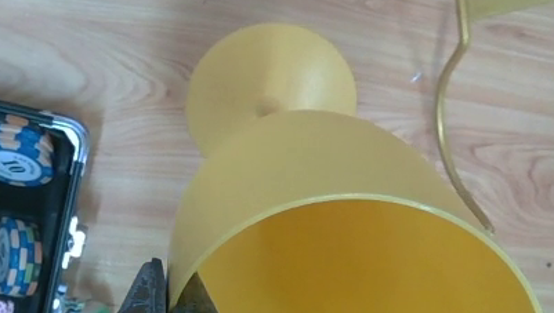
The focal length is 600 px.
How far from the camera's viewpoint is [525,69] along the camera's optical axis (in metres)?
0.372

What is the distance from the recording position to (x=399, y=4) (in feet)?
1.135

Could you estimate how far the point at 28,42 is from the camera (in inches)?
11.72

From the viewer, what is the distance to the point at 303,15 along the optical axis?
333 millimetres

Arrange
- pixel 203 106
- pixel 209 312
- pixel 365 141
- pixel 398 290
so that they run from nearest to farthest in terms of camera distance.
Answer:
1. pixel 209 312
2. pixel 365 141
3. pixel 398 290
4. pixel 203 106

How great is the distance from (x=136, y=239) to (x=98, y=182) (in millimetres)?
39

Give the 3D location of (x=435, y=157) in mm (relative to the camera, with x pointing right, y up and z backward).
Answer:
(90, -2, -369)

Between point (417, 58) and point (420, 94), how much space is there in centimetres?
2.0

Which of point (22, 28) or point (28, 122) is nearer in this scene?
point (28, 122)

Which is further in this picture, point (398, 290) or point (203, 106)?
point (203, 106)

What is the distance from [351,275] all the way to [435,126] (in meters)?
0.202

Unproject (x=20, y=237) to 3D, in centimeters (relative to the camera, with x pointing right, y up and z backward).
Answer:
(-12.6, -4.0, -27.6)

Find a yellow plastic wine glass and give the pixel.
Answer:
[352,286]

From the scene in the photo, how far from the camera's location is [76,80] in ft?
1.008

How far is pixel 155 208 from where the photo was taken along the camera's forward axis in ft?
1.082

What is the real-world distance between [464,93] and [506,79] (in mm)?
25

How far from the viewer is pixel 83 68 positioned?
1.007 ft

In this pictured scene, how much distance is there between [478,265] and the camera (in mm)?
146
